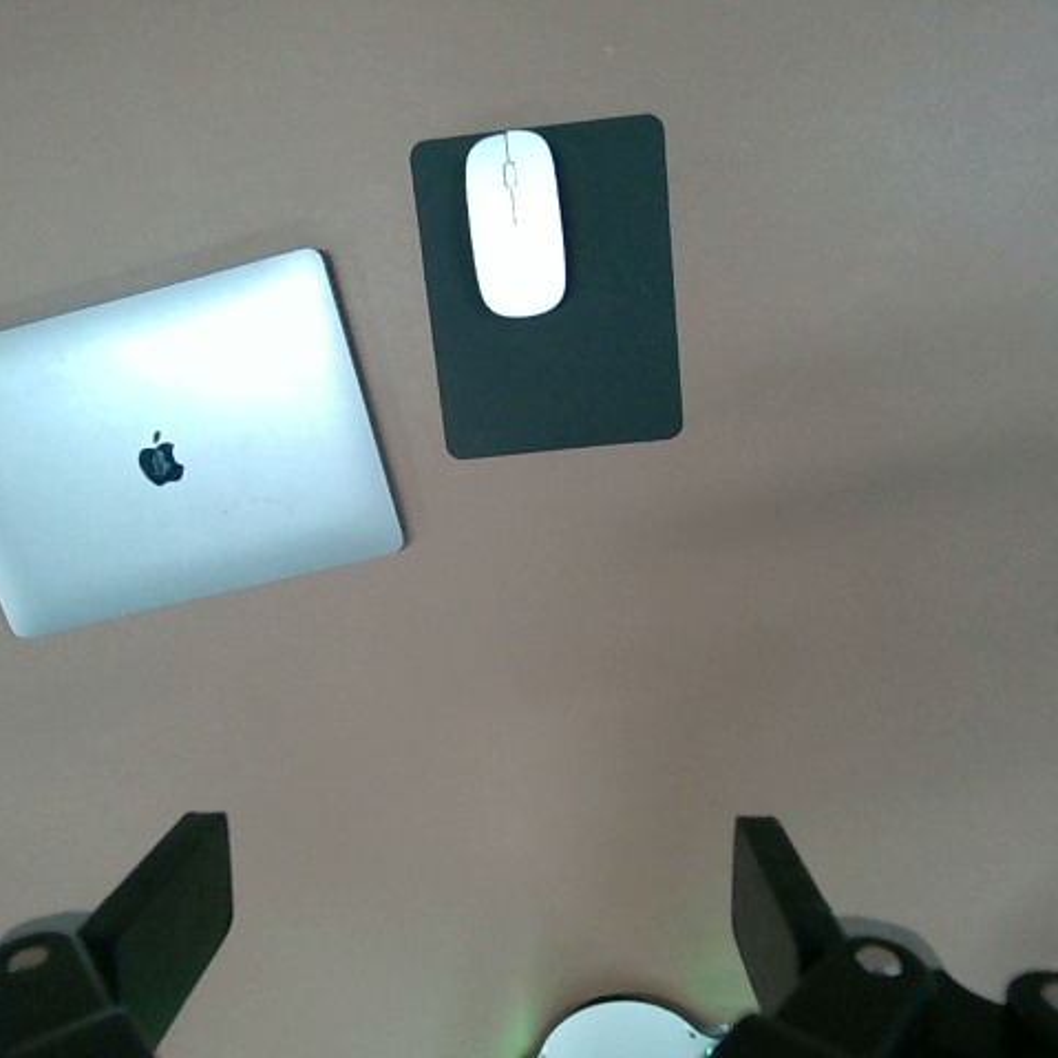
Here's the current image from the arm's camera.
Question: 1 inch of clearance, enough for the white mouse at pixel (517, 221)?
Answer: no

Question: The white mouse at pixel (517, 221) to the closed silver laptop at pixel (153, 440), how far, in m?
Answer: Straight line: 0.294 meters.

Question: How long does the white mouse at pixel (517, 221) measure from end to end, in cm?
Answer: Estimated 11.2 centimeters.

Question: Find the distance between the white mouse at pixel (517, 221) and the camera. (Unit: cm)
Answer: That's 54.2 centimeters.

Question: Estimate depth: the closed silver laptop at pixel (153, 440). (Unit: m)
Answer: 0.597 meters, roughly.

